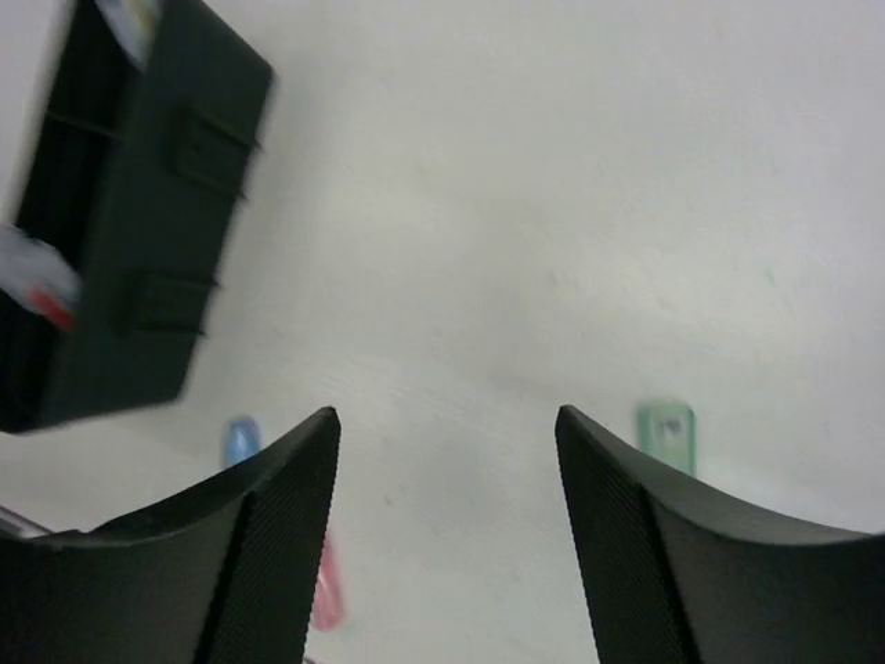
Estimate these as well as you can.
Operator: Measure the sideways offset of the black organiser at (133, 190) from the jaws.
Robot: Left by 15.8 cm
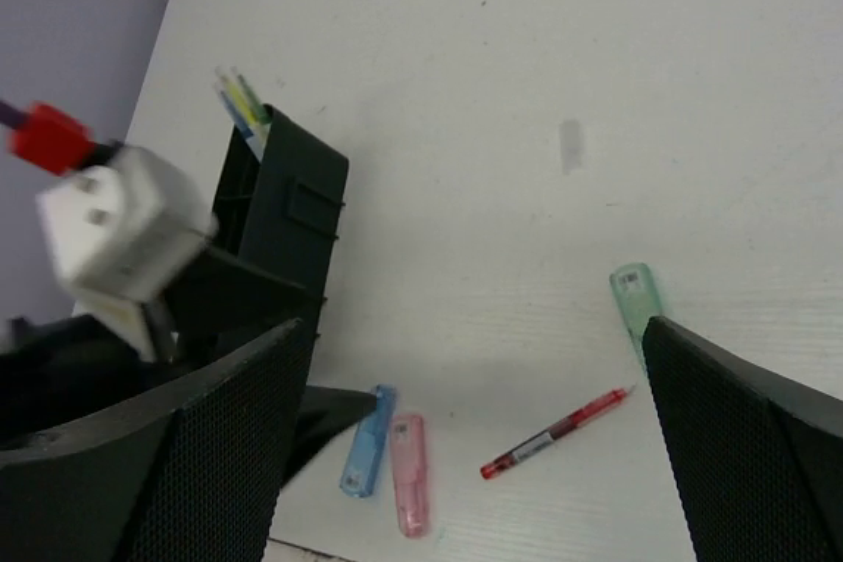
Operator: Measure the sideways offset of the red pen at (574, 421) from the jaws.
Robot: Right by 6.2 cm
